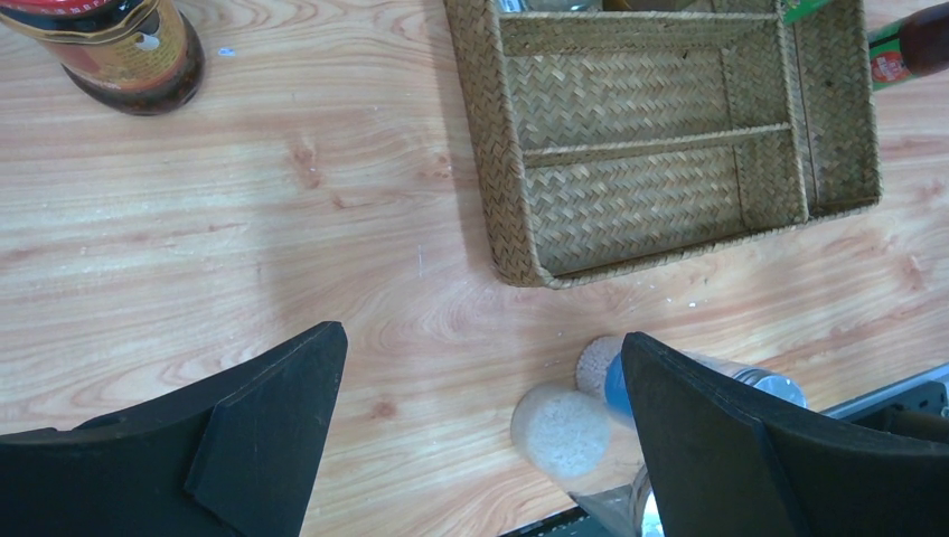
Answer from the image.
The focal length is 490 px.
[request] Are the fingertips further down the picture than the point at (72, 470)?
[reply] No.
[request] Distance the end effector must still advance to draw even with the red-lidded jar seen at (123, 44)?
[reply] 4.4 in along the approach axis.
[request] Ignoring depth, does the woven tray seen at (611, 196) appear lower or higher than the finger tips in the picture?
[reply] The woven tray seen at (611, 196) is higher in the picture.
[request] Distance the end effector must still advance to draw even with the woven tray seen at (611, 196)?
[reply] 8.6 in along the approach axis.
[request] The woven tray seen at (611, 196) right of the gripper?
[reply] yes
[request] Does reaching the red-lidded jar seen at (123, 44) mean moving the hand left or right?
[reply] Hmm, left.
